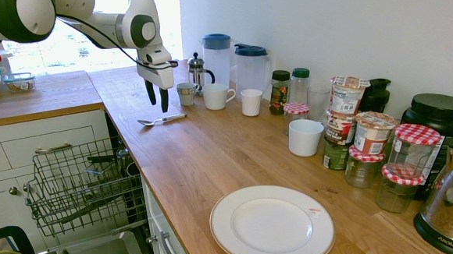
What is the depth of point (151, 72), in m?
0.977
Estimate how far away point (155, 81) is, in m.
0.982
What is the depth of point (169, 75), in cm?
93.4
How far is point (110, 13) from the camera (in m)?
0.831
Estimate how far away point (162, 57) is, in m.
0.909
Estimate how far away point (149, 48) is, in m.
0.918
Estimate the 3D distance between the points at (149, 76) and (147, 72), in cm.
1.8
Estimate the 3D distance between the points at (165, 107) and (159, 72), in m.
0.142
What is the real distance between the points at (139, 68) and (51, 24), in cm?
56.9
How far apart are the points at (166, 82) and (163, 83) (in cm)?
1.1
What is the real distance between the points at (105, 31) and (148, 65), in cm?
16.4
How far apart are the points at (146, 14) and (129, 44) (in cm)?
10.4
